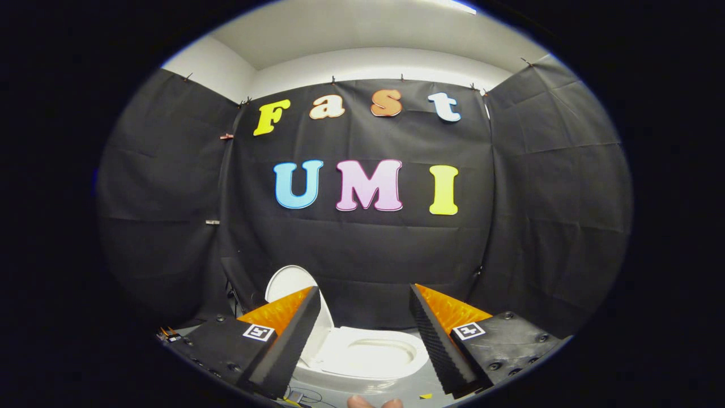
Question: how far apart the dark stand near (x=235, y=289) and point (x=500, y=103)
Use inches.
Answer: Approximately 90.7in.

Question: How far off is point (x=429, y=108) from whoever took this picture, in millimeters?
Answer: The camera is 977mm from point (x=429, y=108).

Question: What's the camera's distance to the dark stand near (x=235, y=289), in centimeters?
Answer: Somewhere near 93.9cm.

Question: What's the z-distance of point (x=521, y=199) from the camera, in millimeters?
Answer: 722mm, roughly.

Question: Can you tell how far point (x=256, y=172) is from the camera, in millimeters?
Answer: Point (x=256, y=172) sits about 1053mm away.

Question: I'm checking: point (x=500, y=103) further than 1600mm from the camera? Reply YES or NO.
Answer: NO

